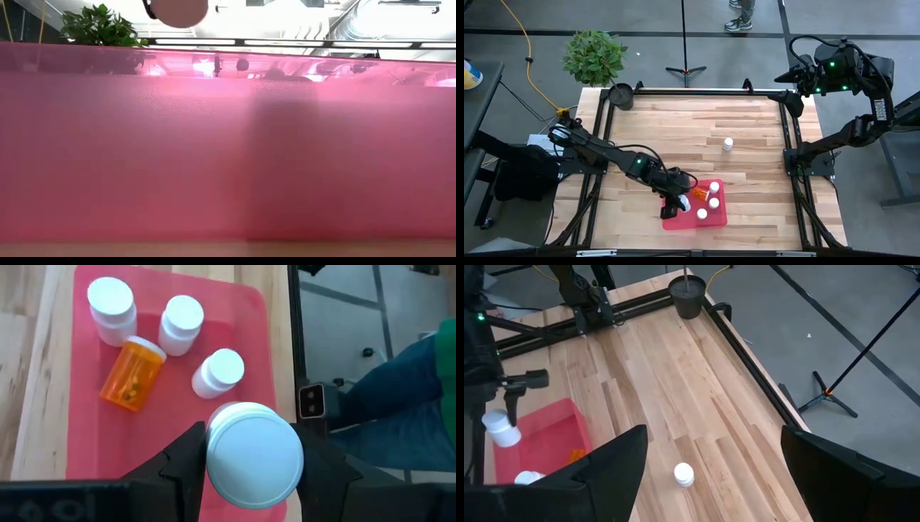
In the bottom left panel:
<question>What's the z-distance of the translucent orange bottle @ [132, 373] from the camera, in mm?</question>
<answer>229 millimeters.</answer>
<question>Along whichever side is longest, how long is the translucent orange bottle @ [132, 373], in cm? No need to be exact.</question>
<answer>7 centimeters.</answer>
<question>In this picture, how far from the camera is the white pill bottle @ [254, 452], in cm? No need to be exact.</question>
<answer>8 centimeters.</answer>
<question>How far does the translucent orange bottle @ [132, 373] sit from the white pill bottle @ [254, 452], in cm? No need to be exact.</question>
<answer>19 centimeters.</answer>
